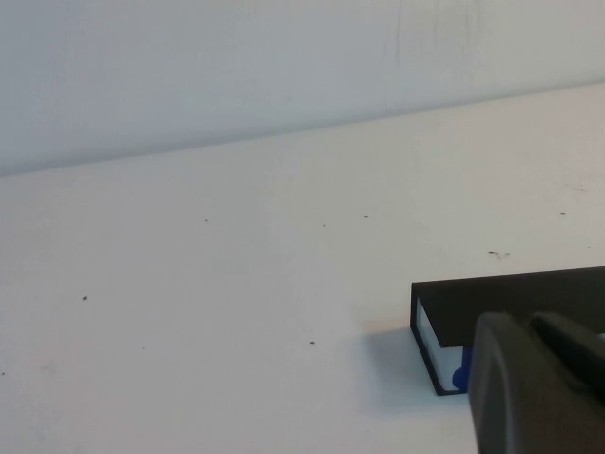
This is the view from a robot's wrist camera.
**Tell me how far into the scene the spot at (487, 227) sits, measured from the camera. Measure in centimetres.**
51.4 centimetres from the camera.

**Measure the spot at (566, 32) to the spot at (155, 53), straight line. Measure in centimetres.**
53.2 centimetres or so.

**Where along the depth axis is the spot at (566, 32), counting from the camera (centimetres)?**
Around 77.2 centimetres.

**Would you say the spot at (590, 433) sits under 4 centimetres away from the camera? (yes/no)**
No

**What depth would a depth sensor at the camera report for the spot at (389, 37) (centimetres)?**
I'd estimate 72.8 centimetres.

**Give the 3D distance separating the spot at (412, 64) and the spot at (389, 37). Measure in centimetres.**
Close to 4.8 centimetres.

